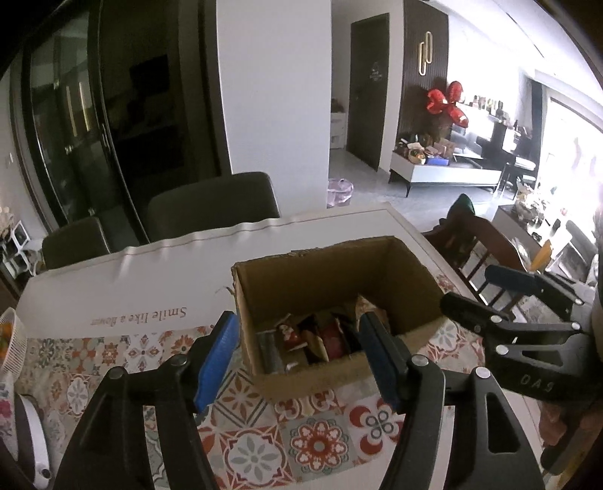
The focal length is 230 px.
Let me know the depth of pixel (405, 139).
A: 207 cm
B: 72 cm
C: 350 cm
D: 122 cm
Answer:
A
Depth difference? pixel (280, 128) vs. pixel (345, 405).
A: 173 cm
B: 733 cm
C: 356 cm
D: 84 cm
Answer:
D
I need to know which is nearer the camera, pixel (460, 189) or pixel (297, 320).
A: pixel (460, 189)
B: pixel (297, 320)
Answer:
B
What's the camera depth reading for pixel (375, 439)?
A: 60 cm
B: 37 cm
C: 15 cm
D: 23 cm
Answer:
D
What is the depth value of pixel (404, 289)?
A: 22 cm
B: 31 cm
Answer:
B
